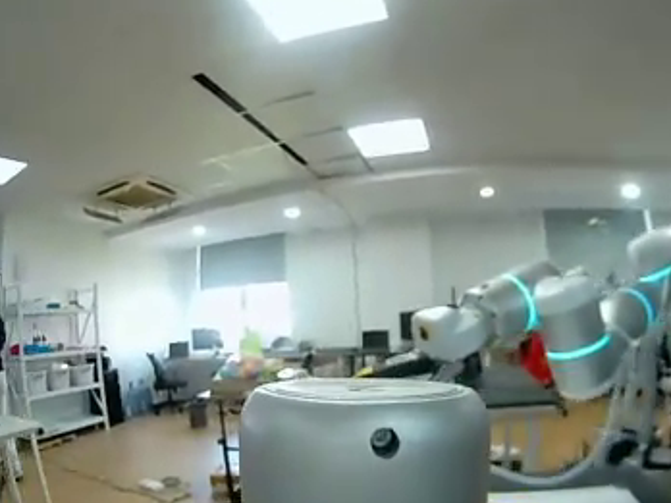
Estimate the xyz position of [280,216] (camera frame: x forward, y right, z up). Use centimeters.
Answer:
(503.5, -67.7, 44.0)

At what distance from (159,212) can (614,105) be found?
4.92 meters

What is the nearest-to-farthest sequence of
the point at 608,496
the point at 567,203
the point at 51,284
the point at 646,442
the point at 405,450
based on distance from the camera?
1. the point at 405,450
2. the point at 608,496
3. the point at 646,442
4. the point at 51,284
5. the point at 567,203

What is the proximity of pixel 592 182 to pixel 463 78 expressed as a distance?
2.36 meters

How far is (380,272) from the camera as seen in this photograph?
16.040 feet

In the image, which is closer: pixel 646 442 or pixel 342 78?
pixel 646 442

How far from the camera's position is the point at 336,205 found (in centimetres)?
479.6

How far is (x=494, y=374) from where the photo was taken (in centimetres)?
220.4

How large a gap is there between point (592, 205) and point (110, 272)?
20.700 ft

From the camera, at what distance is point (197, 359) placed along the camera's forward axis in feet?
16.79

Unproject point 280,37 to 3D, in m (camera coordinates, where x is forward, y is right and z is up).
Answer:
(1.959, -0.307, 1.156)

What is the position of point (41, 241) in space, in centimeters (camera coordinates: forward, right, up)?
(402.9, -354.8, 32.1)

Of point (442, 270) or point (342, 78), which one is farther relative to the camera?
point (442, 270)

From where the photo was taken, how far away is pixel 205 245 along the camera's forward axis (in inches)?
223.35

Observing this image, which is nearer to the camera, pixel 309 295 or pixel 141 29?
pixel 141 29

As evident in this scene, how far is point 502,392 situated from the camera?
1.66 meters

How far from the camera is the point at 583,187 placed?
3.99m

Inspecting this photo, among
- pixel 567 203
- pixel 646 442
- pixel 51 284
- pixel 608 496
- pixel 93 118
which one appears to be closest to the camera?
pixel 608 496

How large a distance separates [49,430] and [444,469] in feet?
15.71

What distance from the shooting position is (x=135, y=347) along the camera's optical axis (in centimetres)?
499.5

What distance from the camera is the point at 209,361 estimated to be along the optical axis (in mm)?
5140

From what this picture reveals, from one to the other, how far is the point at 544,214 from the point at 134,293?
5438mm

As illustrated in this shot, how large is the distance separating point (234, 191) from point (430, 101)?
2.52m
